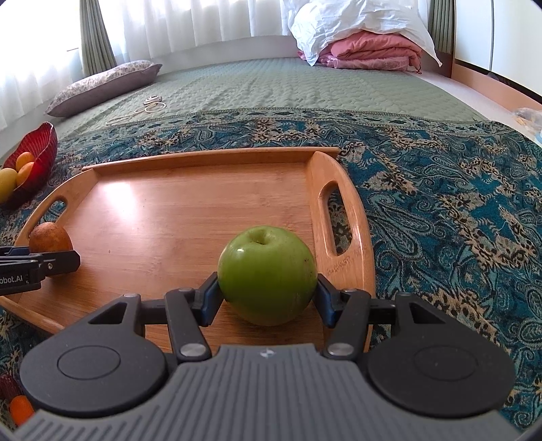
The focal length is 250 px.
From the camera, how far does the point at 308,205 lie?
241mm

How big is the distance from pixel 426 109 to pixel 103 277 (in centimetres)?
70.9

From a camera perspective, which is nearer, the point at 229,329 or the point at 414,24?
the point at 229,329

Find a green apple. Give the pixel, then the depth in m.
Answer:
(268,271), 0.108 m

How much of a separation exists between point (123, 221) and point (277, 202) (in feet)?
0.55

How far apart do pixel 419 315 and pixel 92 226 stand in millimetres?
306

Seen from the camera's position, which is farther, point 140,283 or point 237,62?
point 237,62

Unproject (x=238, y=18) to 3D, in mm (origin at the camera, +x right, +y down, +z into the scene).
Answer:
(-177, -1166, 1147)

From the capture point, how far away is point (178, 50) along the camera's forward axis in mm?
1273

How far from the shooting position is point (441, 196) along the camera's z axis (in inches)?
9.69

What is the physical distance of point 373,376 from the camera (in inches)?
1.77

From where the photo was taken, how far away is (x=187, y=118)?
49.1cm

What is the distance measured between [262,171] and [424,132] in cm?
32.1

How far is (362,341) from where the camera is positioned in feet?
0.20

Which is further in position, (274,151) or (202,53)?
(202,53)

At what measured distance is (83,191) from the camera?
288mm

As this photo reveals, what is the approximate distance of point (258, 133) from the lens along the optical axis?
15.39 inches

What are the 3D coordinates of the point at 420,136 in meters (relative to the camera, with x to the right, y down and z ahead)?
(0.266, -0.140, 0.368)
